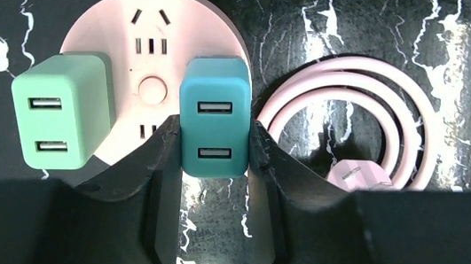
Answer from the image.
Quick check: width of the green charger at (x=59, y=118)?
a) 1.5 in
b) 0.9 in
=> a
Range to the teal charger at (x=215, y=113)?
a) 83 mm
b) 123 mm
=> b
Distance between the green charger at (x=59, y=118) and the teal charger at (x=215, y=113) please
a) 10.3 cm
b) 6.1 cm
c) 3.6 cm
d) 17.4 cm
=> b
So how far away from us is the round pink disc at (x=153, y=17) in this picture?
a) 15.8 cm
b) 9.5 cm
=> a
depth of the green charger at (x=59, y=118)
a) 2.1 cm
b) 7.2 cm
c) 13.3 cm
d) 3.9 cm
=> c
